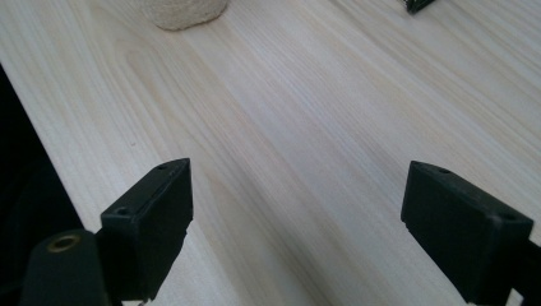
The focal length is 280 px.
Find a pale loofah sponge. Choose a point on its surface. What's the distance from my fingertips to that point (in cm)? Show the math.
Where the fingertips would meet: pixel (292, 169), depth ≈ 11.2 cm
Pale loofah sponge: pixel (174, 14), depth ≈ 18.0 cm
Ahead = object depth - fingertip depth = 18.0 - 11.2 = 6.8 cm
Right of the fingertips ≈ -7.1 cm
Down from the fingertips ≈ -9.7 cm
Straight-line distance = sqrt(ahead^2 + right^2 + down^2) = sqrt(6.8^2 + (-7.1)^2 + (-9.7)^2) = 13.8 cm
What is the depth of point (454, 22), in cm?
18.6
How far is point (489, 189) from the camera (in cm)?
14.8
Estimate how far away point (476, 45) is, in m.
0.18
